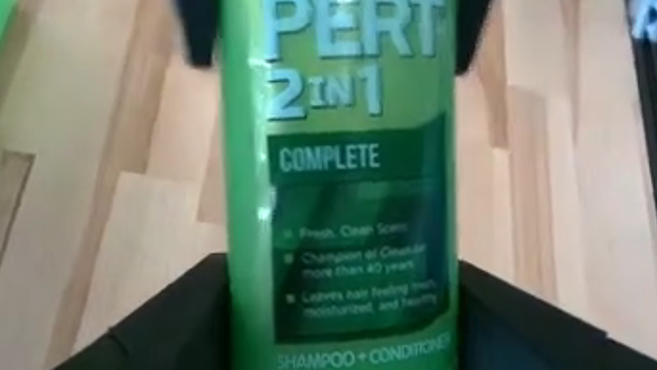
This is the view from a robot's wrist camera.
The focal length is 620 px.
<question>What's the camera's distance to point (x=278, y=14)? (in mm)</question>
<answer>81 mm or so.</answer>
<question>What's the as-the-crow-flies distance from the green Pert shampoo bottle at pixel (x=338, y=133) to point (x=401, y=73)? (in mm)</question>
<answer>Looks like 12 mm.</answer>
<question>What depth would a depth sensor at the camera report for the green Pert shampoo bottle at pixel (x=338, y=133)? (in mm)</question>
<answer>That's 82 mm.</answer>
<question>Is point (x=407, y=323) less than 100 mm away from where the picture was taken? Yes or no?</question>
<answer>Yes.</answer>
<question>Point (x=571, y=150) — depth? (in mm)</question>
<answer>Somewhere near 399 mm.</answer>
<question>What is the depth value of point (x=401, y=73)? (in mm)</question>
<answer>Its depth is about 84 mm.</answer>
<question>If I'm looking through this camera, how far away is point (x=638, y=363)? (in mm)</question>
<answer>I'd estimate 71 mm.</answer>
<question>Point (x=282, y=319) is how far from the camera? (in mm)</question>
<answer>84 mm.</answer>
